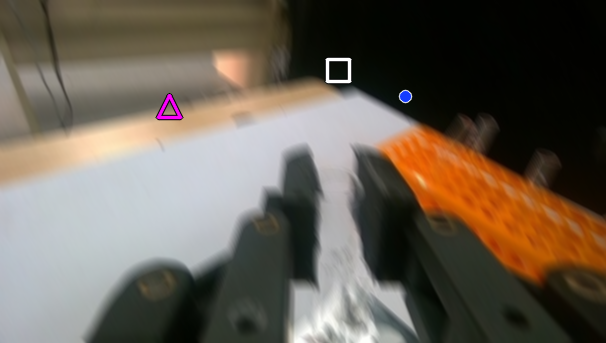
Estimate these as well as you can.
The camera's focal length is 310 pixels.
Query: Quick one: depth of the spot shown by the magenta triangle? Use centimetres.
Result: 172.1cm
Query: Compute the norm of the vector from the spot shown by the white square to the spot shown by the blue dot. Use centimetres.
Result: 37.3cm
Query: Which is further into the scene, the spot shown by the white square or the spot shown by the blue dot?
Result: the spot shown by the white square
